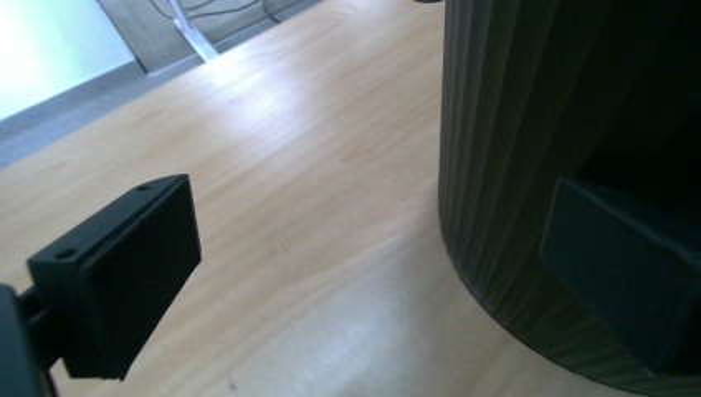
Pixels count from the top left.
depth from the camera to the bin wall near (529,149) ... 3.8 inches
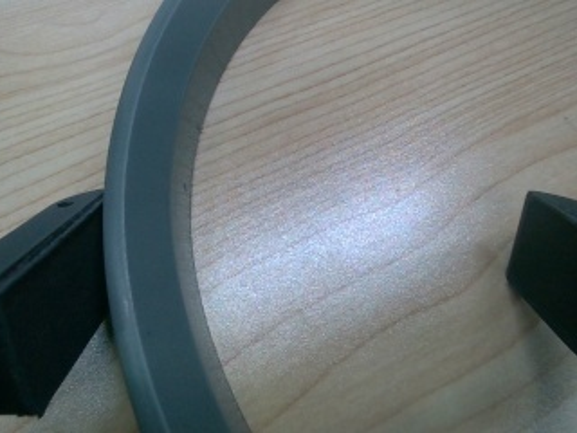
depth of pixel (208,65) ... 4.3 inches
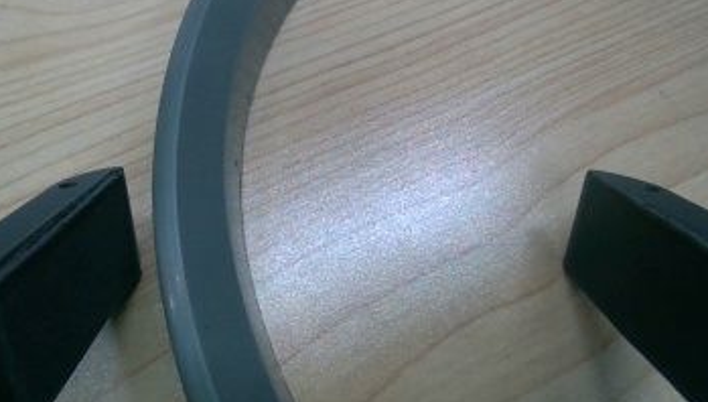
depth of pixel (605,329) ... 3.8 inches
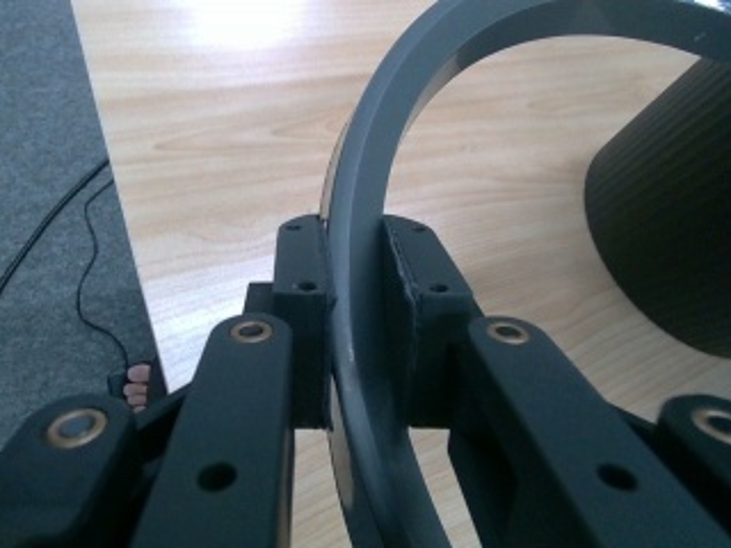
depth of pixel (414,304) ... 3.2 inches
